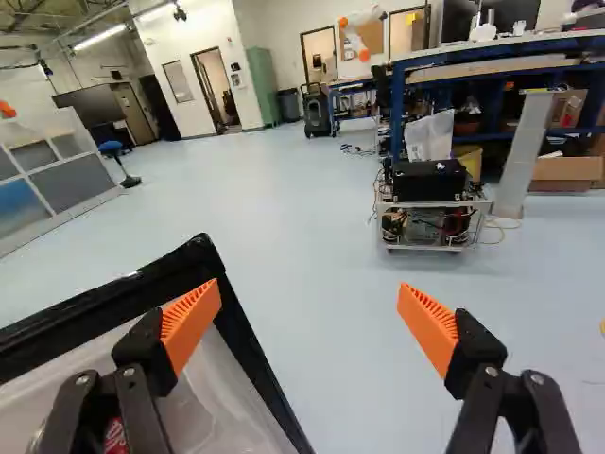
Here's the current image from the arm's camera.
From where this photo was taken, how far away is the floor at (x=312, y=236)? Reply in plain English. -> About 1.67 m from the camera.
Can you tell me which is farther away, pixel (x=69, y=24) or pixel (x=186, y=200)? Reply in plain English. -> Probably pixel (x=69, y=24).
Tell me how far into the scene pixel (x=447, y=122) sits, measured from the camera. Reply in plain English. -> The camera is 1.15 m from pixel (x=447, y=122).
Along the optical axis, what's the offset from pixel (x=489, y=220) to pixel (x=321, y=30)? Reply in plain English. -> Depth difference is 3.90 m.
How far from the camera would you say pixel (x=264, y=252) is? Reply in plain English. -> It's roughly 1.62 m from the lens.
How far off is the floor at (x=312, y=236) from pixel (x=89, y=160)? Reply in plain English. -> It comes to 3.42 m.
